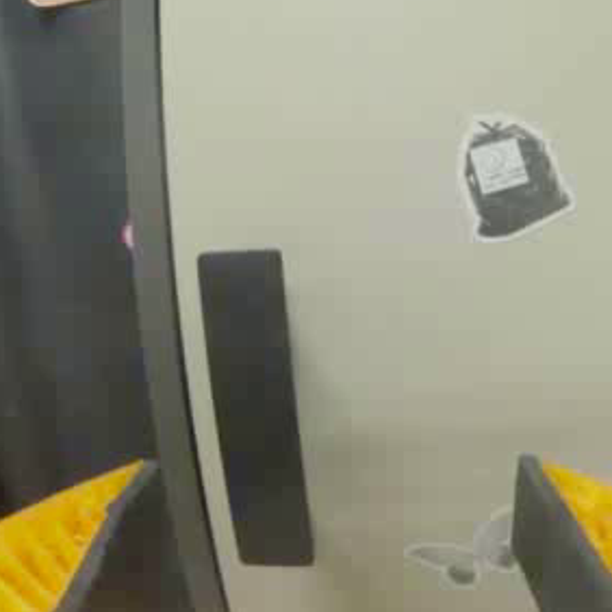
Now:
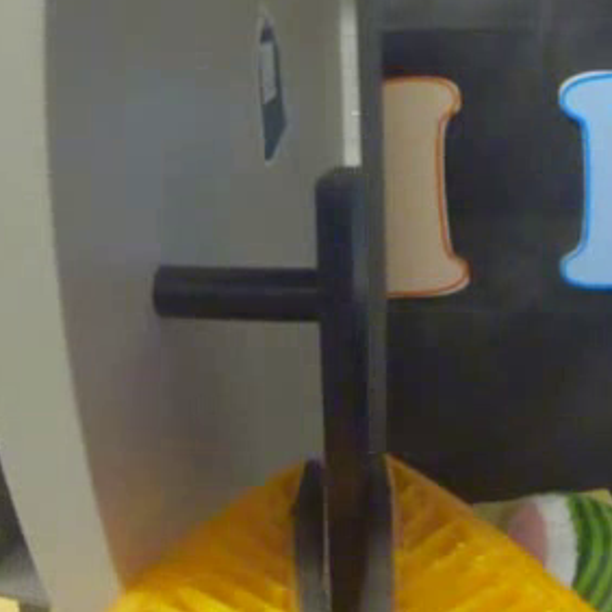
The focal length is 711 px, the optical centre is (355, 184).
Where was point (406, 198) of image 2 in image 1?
out of view
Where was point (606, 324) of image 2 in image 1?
out of view
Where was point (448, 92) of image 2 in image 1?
out of view
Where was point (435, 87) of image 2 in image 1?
out of view
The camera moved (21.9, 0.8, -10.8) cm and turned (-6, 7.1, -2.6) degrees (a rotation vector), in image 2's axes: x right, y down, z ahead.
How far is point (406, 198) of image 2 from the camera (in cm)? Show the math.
Same point in image 1: out of view, so can't triangulate
Depth by eye ≈ 84.4 cm
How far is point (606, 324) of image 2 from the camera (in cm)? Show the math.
Same point in image 1: out of view, so can't triangulate
Depth by eye ≈ 84.9 cm
